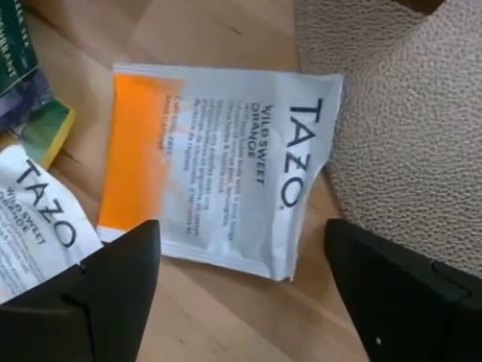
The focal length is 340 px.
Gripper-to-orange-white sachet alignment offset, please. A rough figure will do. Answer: left by 13 mm / up by 21 mm
